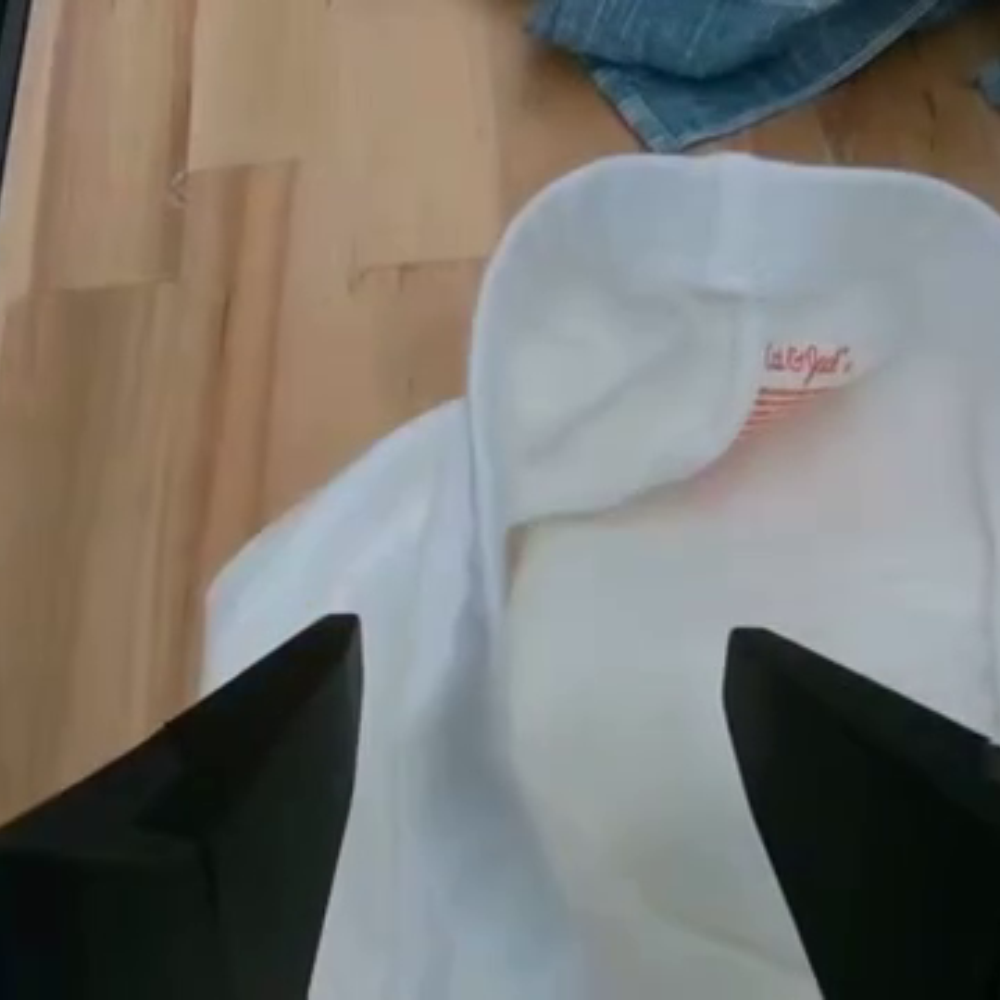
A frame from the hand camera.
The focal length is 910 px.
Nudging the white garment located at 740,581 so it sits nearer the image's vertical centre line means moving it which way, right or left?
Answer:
Left
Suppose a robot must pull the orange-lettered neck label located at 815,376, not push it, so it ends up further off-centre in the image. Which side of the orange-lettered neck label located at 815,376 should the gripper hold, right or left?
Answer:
Right
